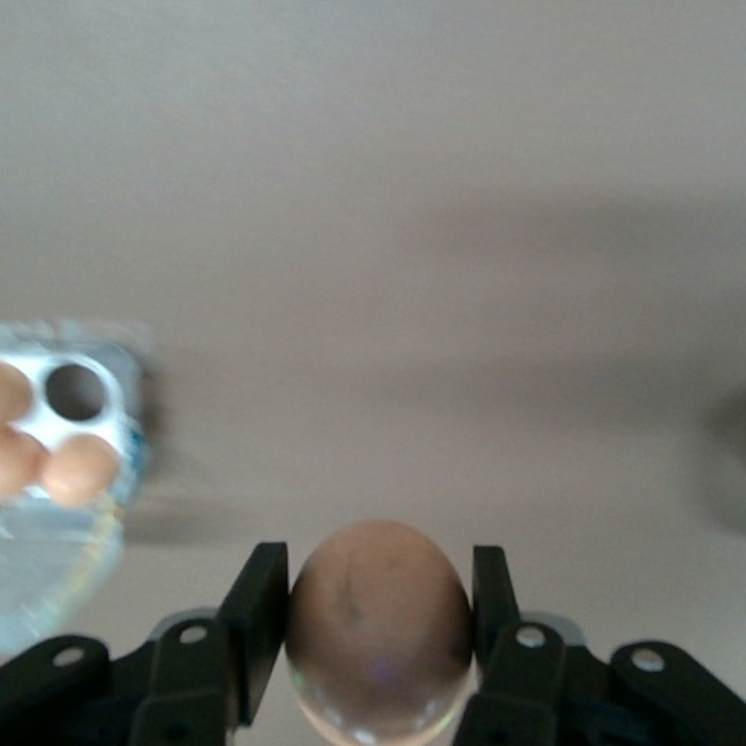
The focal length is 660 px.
What's the z-distance of the tan-orange egg at 80,471 from the camera?
1. 83 centimeters
2. 56 centimeters
3. 38 centimeters
4. 121 centimeters
3.

How wide does the hand have to open to take the tan-orange egg at 80,471?
1. 21 centimeters
2. 5 centimeters
3. 47 centimeters
4. 10 centimeters
2.

